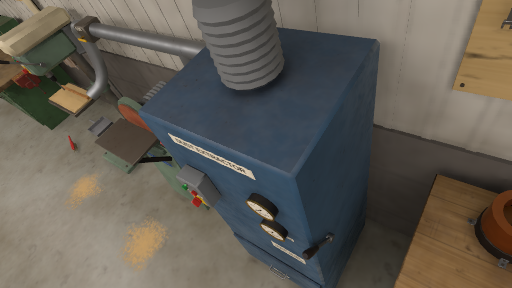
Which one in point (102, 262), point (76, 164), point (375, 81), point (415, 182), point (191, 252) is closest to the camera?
point (375, 81)

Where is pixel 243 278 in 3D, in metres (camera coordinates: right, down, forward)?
(-0.088, 0.948, 2.035)

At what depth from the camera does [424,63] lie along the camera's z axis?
0.982 metres

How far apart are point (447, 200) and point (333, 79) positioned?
0.779 meters

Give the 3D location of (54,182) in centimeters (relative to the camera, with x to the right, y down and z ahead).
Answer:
(-220.5, 42.1, 315.9)

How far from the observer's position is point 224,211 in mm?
1488

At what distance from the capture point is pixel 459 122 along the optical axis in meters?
1.079

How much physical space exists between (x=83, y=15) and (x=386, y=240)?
2787 mm

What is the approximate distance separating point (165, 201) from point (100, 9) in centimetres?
160.3

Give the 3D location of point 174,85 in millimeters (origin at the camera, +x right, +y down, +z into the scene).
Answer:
(-296, -213, 1050)

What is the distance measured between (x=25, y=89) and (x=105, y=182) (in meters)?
1.655

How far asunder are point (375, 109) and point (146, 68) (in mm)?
1776

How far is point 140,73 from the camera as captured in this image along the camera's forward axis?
2429 millimetres

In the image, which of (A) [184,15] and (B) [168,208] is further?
(B) [168,208]

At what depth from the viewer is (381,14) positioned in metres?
0.939

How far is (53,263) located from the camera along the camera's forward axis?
2514mm

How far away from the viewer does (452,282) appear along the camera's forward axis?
3.344 ft

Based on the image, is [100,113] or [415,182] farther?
[100,113]

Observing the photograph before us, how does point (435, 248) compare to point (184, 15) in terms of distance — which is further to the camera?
point (184, 15)

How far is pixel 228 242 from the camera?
2227mm

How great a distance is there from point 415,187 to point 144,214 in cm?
216.9

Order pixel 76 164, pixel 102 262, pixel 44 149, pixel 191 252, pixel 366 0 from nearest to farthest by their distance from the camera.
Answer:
pixel 366 0 < pixel 191 252 < pixel 102 262 < pixel 76 164 < pixel 44 149

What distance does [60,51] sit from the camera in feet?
7.394
